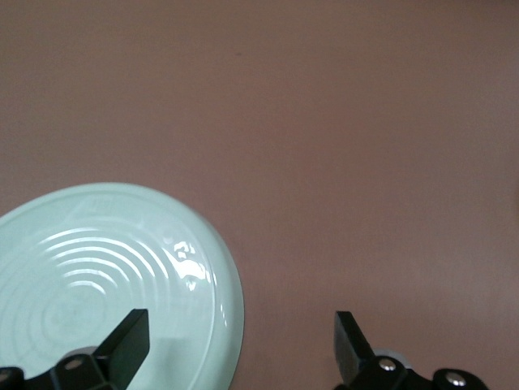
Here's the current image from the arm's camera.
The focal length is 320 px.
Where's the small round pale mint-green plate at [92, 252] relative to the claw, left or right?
I'd say left.
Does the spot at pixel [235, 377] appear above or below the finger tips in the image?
The spot at pixel [235, 377] appears below the finger tips in the image.
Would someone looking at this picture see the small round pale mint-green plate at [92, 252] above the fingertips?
Yes.
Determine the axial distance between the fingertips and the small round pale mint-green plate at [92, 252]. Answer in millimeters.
About 27mm along the axis.
